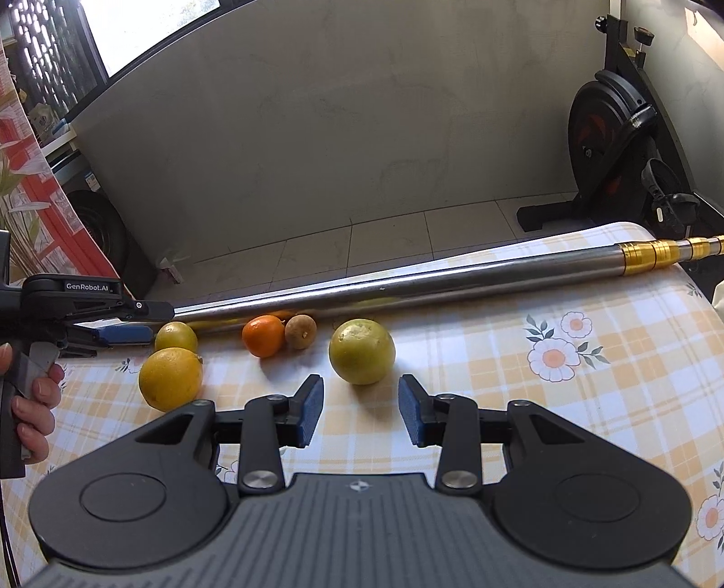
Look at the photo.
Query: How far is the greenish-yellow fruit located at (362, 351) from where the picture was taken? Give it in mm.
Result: Approx. 225 mm.
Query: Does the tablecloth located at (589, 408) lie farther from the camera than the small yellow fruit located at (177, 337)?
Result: No.
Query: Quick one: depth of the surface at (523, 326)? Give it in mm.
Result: Approx. 240 mm.
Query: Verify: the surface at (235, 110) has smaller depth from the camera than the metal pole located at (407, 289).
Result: No.
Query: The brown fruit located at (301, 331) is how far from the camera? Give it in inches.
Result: Approx. 11 in.
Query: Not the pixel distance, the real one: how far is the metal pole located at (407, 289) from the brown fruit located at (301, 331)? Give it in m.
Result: Approx. 0.09 m.
